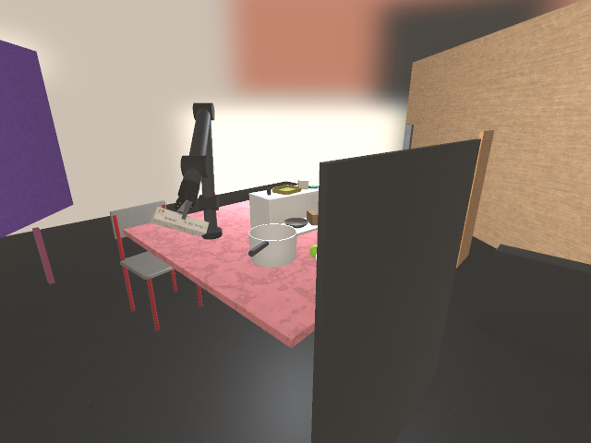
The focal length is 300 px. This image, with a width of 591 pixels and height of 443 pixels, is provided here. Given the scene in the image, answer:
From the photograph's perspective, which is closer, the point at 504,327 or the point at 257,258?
the point at 257,258

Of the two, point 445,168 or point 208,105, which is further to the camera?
point 208,105

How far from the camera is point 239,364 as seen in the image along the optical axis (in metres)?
1.92

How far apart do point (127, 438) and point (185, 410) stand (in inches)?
10.78

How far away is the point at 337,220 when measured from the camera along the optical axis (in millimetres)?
637

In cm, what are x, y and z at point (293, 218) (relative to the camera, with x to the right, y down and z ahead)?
(-1.3, -1.8, 165.7)

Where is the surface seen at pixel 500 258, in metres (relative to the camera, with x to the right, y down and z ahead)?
(1.402, 0.255, 2.038)

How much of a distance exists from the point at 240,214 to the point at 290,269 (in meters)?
0.78

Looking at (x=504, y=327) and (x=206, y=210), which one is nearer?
(x=206, y=210)

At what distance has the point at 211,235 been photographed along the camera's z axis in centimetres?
145.1

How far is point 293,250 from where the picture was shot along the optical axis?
1.21 m

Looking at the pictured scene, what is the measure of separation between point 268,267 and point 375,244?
1.696 feet

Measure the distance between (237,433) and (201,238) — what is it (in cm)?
99.0

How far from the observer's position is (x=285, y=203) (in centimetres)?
163.3

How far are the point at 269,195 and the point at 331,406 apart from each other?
91.0 cm

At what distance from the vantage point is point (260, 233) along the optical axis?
4.340ft

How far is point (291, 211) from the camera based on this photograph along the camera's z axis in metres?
1.67

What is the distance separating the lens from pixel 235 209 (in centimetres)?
196.6

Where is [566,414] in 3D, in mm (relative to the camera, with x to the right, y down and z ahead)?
(1447, 1033, 1594)

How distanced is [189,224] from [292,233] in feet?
1.55

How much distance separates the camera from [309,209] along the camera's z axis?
1.76 meters

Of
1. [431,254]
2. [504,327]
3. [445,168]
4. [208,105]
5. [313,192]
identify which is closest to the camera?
[445,168]

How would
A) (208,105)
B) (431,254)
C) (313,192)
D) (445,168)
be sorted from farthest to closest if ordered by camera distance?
(313,192), (208,105), (431,254), (445,168)
